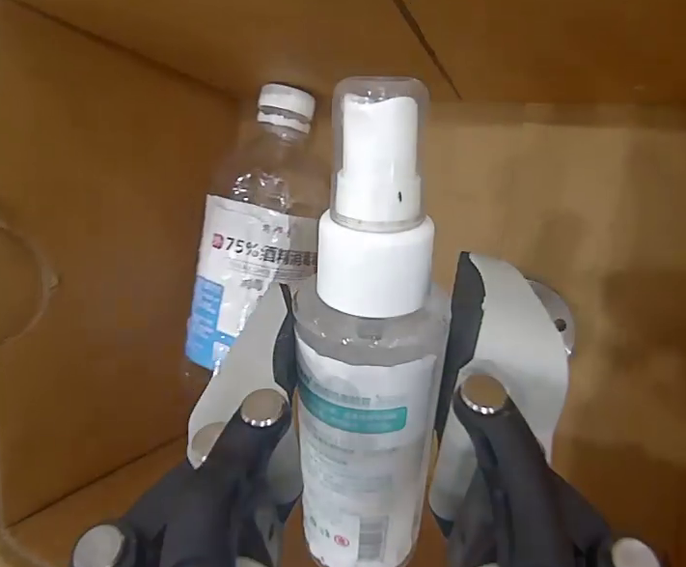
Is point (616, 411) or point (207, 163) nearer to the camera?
point (616, 411)

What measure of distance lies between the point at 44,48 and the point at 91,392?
15.6 cm

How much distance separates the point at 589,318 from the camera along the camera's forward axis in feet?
0.75

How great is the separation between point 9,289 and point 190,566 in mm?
184

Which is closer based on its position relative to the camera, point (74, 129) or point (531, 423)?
point (531, 423)

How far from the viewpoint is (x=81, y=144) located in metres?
0.21

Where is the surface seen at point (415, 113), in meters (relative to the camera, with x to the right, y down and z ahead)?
(0.013, -0.032, 0.089)

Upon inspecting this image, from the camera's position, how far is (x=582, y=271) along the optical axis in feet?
0.75

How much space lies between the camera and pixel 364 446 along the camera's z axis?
0.11 m

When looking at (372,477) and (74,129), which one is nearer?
(372,477)

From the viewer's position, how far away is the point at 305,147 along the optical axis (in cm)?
26.3

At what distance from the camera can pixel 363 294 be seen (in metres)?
0.10

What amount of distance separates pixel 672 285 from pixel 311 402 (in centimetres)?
19.9

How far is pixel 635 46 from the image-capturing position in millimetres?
151

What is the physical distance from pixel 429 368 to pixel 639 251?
6.98 inches

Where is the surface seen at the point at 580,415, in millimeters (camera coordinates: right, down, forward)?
(125, 72, 236)

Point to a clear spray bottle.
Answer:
(366, 383)

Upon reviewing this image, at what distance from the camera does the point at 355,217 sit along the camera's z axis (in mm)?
95
